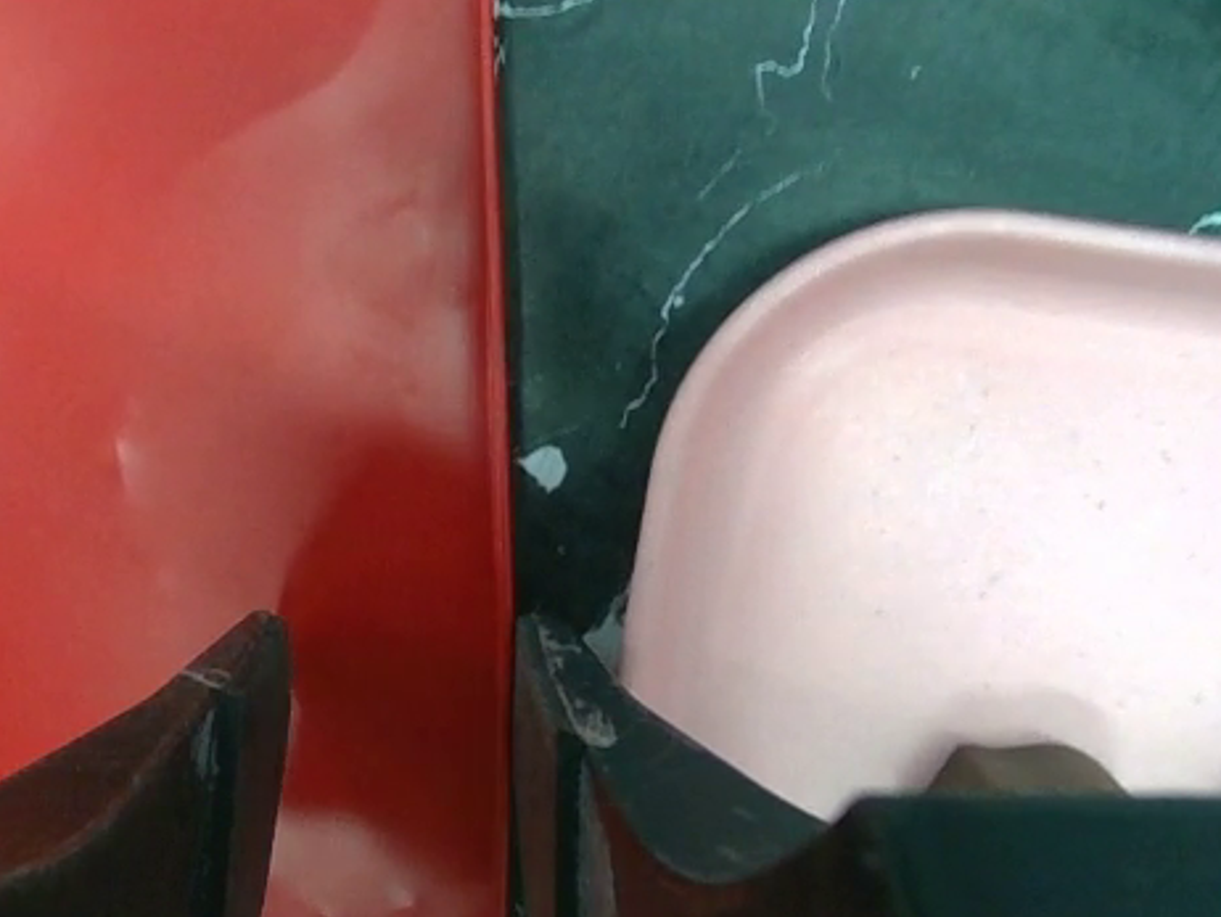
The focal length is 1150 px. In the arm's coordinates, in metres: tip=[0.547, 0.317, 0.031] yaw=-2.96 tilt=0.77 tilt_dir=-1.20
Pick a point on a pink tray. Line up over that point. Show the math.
Pink tray: pixel (1108, 490)
Spot straight below the gripper: (403, 625)
Error right in the image ~ 0.087 m
Error up in the image ~ 0.020 m
Image right, in the arm's axes = (cos(yaw), sin(yaw)) = (cos(-2.96), sin(-2.96)) = (-0.984, -0.181)
Image up, in the arm's axes = (-sin(yaw), cos(yaw)) = (0.181, -0.984)
Move = error right * image right + error up * image up = 0.087 * (-0.984, -0.181) + 0.020 * (0.181, -0.984) = (-0.082, -0.035) m
Goal = tip + move = (0.547, 0.317) + (-0.082, -0.035) = (0.465, 0.282) m
Distance to move = sqrt((-0.082)**2 + (-0.035)**2) = 0.089 m
Lined up before moving (within 0.02 m)? 0.089 >= 0.02, so no
